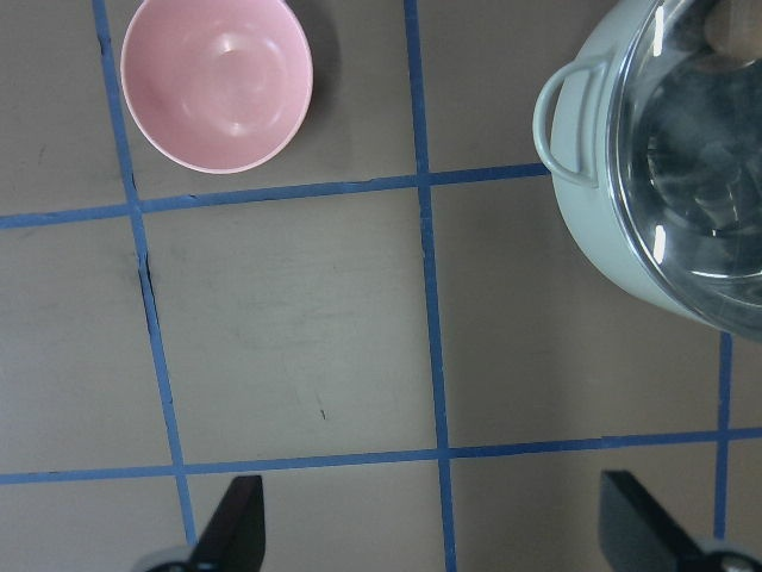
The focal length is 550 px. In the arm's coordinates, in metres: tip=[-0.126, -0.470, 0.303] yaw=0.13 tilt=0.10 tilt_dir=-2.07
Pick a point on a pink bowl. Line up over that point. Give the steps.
Pink bowl: pixel (214, 82)
Where the gripper would land: (420, 290)
Error right in the image: about -0.158 m
Error up in the image: about 0.165 m
Image right, in the arm's axes = (cos(yaw), sin(yaw)) = (cos(0.13), sin(0.13)) = (0.992, 0.130)
Image up, in the arm's axes = (-sin(yaw), cos(yaw)) = (-0.130, 0.992)
Move = error right * image right + error up * image up = -0.158 * (0.992, 0.130) + 0.165 * (-0.130, 0.992) = (-0.178, 0.143) m
New position = tip + move = (-0.126, -0.470) + (-0.178, 0.143) = (-0.304, -0.327) m
Length of the move = sqrt((-0.178)^2 + 0.143^2) = 0.228 m
Lined up before the move (within 0.02 m)? 0.228 >= 0.02, so no
